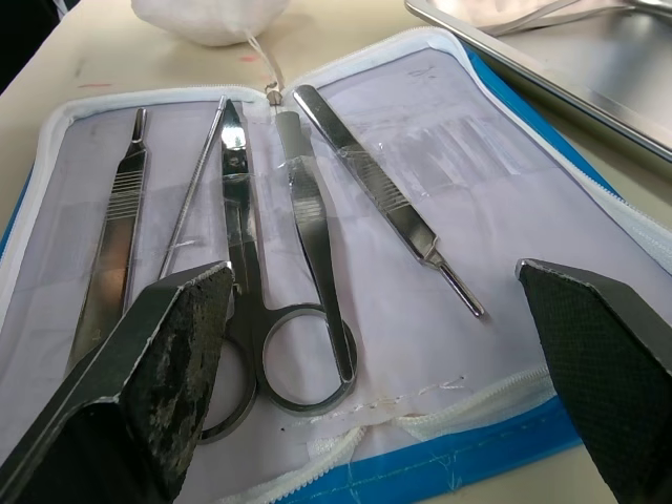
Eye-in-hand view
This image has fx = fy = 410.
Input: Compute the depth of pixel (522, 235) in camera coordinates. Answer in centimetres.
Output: 11
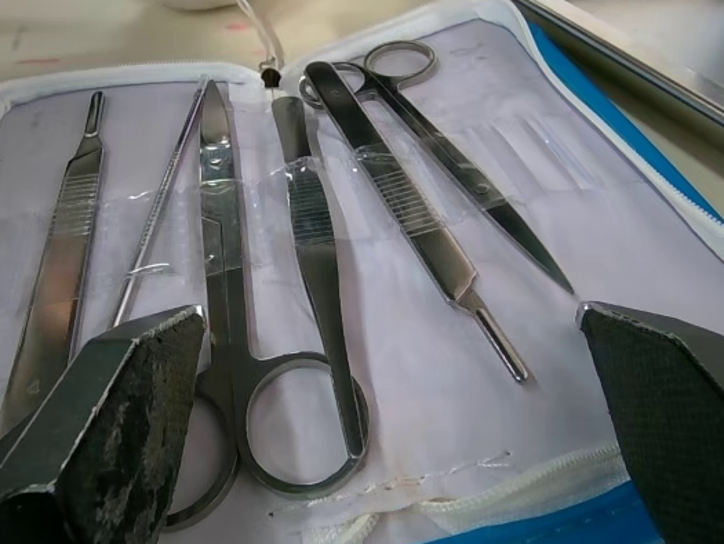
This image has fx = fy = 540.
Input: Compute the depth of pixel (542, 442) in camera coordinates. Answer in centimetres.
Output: 9
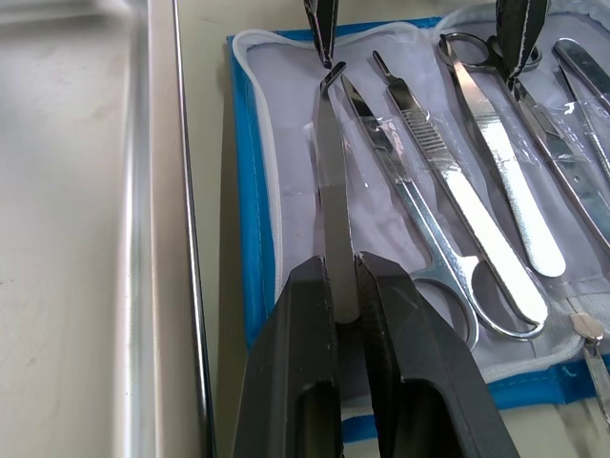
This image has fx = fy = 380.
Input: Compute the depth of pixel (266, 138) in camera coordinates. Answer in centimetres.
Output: 13
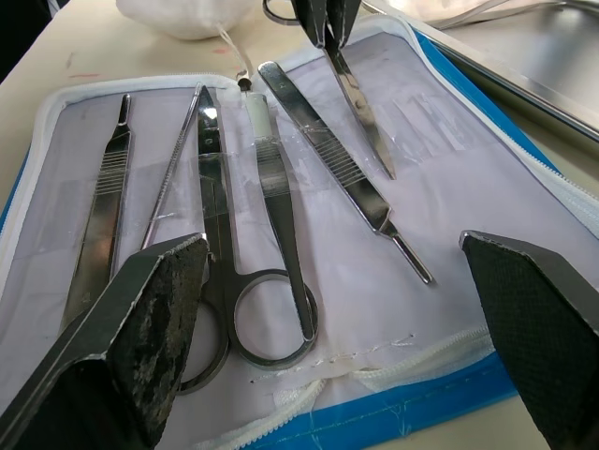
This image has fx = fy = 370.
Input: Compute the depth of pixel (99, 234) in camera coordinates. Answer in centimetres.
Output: 11
